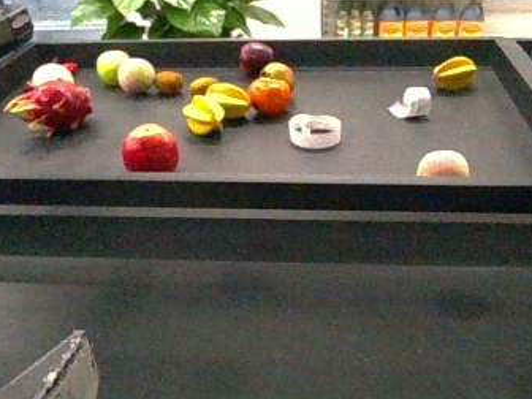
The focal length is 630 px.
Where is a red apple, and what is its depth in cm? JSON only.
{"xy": [149, 146], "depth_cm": 100.9}
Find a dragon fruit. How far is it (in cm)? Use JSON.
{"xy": [54, 106], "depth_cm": 114.4}
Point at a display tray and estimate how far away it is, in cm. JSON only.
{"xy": [501, 157], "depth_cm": 108.5}
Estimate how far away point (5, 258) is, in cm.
85.3
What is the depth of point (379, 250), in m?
0.814
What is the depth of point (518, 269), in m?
0.811
